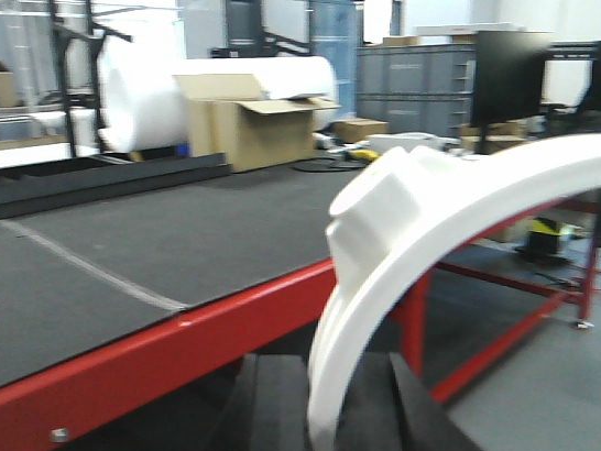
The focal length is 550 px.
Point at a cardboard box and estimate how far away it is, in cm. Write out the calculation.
Pixel: (357, 129)
Endpoints: (334, 130), (386, 130)
Size in the image = 386 - 334 = 52 px
Actual size: about 22.4 cm
Distance = focal length * actual size / size in the image = 550 * 22.4 / 52 = 236.9 cm
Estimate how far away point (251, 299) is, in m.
0.92
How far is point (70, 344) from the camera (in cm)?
80.2
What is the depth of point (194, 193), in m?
1.68
